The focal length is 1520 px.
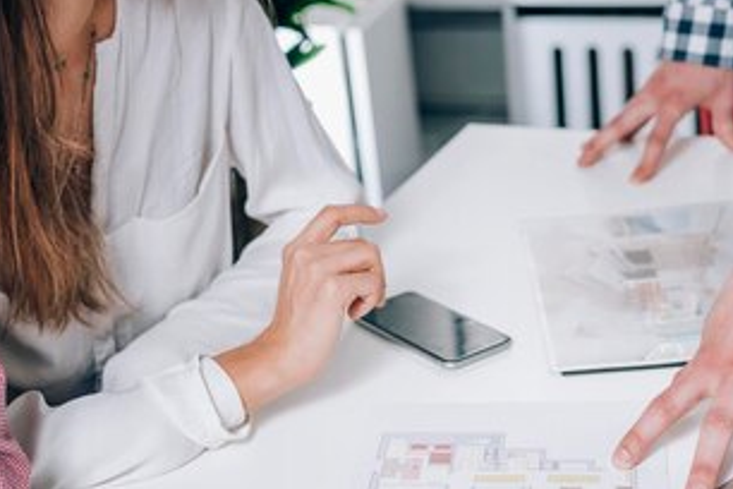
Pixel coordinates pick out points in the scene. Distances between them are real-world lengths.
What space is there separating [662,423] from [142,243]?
0.54 metres

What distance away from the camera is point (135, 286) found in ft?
4.53

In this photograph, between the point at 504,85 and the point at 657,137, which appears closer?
the point at 657,137

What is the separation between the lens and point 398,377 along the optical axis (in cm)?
121

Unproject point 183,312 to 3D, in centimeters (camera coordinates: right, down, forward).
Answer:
(-16, 6, 134)

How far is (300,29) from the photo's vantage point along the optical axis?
7.92 feet

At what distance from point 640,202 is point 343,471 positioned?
1.72 ft

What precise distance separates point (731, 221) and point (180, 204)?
51 centimetres

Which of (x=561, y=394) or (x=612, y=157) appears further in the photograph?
(x=612, y=157)

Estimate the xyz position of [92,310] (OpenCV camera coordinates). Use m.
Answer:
(-0.24, 0.06, 1.31)

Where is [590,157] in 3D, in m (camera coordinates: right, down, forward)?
(0.23, -0.09, 1.57)

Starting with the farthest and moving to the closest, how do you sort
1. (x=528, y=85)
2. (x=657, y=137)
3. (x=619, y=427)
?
(x=528, y=85)
(x=657, y=137)
(x=619, y=427)

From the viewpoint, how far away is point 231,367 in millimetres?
1153

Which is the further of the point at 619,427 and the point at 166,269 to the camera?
the point at 166,269

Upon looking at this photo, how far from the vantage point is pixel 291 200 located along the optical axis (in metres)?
1.47

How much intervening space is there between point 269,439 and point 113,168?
1.16 ft

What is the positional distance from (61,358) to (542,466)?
18.2 inches

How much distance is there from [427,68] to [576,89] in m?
0.46

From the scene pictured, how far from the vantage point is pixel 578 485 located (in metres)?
1.02

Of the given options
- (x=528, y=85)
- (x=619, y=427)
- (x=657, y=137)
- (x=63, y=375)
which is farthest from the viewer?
(x=528, y=85)

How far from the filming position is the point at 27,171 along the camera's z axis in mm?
1229

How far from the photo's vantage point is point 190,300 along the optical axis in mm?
1395

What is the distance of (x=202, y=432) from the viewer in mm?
1116
